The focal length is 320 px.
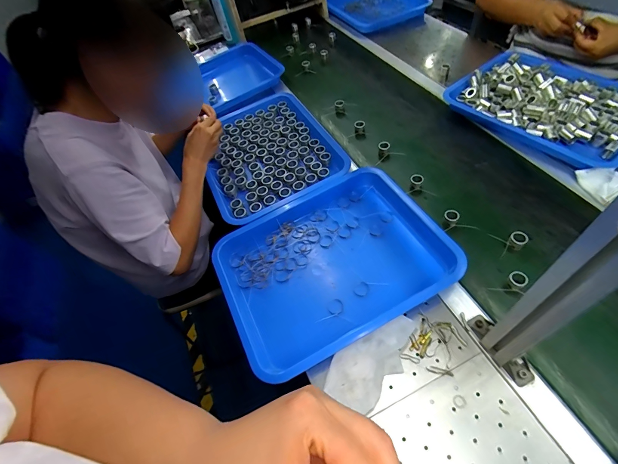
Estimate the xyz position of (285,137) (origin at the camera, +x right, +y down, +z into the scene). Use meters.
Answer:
(-0.057, -0.227, 0.759)

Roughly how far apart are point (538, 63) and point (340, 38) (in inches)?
21.80

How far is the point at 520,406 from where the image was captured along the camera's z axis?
0.416 metres

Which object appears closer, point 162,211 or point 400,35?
point 162,211

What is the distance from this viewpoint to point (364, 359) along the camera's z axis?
1.538 ft

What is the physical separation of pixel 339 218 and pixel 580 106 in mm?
559

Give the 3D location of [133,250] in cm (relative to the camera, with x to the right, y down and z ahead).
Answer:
(-31.5, 3.3, 56.7)

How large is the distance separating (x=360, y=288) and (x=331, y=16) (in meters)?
1.027

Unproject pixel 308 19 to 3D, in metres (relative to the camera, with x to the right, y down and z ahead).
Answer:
(-0.002, -0.745, 1.108)

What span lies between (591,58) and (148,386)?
110.1 cm

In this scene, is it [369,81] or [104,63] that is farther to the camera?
[369,81]

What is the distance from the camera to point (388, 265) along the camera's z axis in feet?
1.801

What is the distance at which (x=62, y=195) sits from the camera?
1.752ft

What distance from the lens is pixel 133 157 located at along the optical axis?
66.5cm

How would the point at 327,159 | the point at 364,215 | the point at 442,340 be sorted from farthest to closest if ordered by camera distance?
1. the point at 327,159
2. the point at 364,215
3. the point at 442,340

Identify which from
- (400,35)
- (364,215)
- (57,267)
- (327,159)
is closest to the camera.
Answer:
(364,215)

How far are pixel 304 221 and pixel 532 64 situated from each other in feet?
2.197

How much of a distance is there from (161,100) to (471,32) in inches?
82.50

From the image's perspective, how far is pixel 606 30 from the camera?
2.416 feet

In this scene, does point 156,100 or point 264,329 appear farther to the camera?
point 156,100

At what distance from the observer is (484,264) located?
54.8 cm

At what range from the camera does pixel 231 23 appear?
3.459 ft

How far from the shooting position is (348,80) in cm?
91.6
